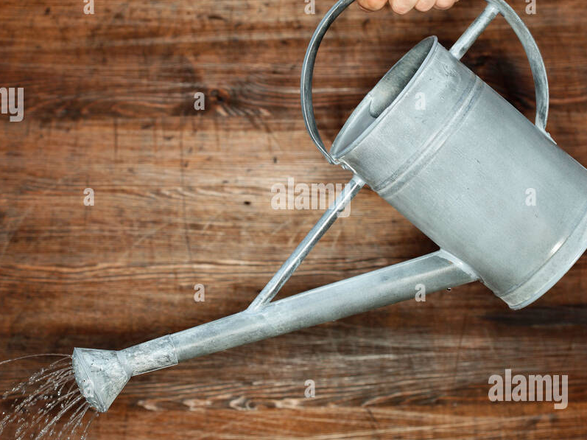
Input: What's the camera's distance to the metal watering can? (Unit: mm) No need to be exact.
Output: 691 mm.
Input: How much depth separates the watering can rim seen at (387, 107) from the spot at (268, 251)? (Unit: mm) No need to be exact.
Output: 307 mm.
Input: Pick the farther one: the watering can spout or the spot at (400, 374).
Output: The spot at (400, 374).
Input: How distant is the metal watering can seen at (432, 187) from the watering can rim seen at (387, 107)? (Unit: mm) No need to be exact.
Output: 82 mm.
Input: What is the true 3D distance from the watering can spout seen at (264, 323) to the spot at (268, 251)? (Unit: mm) No need to be exact.
Output: 195 mm.
